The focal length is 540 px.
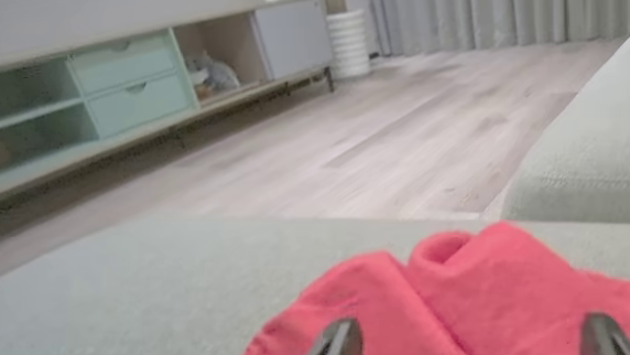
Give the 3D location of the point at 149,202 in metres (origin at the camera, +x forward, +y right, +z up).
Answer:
(2.033, -0.536, -0.096)

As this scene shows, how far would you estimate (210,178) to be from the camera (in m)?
2.133

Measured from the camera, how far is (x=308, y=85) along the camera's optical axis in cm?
358.3

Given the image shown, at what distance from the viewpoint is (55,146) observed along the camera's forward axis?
2.308 m

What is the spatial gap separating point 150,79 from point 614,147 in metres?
2.080

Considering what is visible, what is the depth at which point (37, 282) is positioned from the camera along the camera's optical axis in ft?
1.706

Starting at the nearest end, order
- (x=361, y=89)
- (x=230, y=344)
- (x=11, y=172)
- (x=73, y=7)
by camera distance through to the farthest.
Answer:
1. (x=230, y=344)
2. (x=11, y=172)
3. (x=73, y=7)
4. (x=361, y=89)

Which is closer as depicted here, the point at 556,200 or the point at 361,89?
the point at 556,200

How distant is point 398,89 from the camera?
9.680 ft

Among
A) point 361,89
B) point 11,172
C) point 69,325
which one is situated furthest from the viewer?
point 361,89

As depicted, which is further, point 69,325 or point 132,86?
point 132,86

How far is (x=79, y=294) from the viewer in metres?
0.459

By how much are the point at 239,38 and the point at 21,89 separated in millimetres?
942

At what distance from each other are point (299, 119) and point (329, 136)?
46.9 cm

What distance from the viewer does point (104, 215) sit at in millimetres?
2000

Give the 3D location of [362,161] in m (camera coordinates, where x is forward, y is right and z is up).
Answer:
(1.922, 0.162, 0.055)

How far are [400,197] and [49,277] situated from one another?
110.8 centimetres

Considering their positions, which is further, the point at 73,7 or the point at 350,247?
the point at 73,7

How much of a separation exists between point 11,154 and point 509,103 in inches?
72.93

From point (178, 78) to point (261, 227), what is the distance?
6.755 feet

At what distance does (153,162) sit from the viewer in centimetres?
255.0

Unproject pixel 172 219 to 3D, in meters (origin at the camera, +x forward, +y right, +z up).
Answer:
(0.616, -0.142, -0.047)

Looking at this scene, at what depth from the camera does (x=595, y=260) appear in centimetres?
29.5
